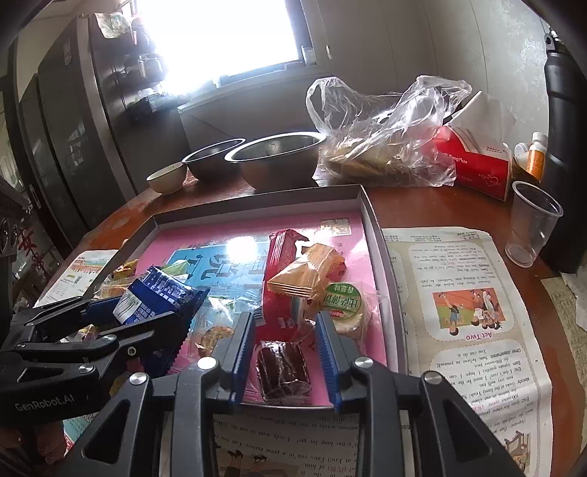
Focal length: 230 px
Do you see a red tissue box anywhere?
yes

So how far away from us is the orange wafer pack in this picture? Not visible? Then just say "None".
14.6 cm

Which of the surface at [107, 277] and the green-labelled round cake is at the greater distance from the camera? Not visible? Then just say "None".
the surface at [107, 277]

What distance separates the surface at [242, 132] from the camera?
124.7 cm

